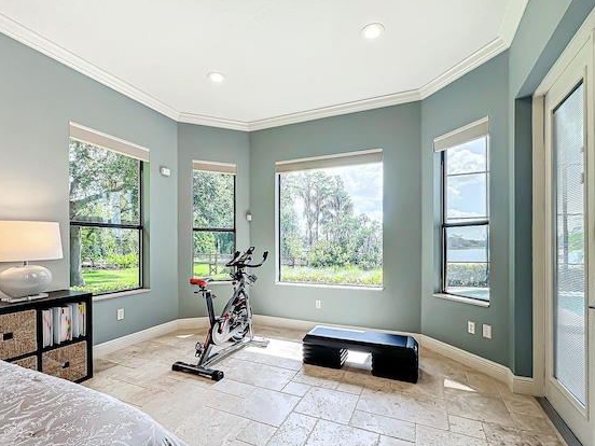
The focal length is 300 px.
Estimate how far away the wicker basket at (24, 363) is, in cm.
228.8
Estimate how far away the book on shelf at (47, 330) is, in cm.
239.8
